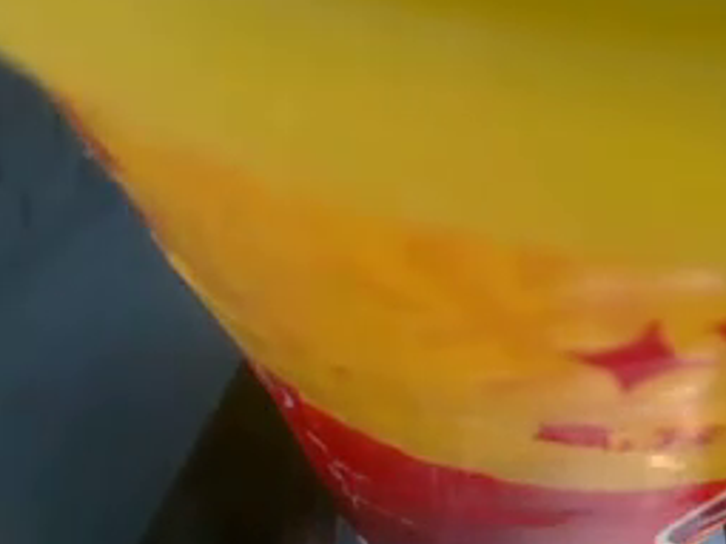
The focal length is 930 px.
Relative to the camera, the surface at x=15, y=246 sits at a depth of 0.324 m.
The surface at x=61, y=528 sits 0.289 m from the camera.
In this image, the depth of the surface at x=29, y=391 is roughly 0.304 m.
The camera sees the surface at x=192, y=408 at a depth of 0.302 m.
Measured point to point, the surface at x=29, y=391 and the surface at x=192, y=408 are 0.052 m apart.
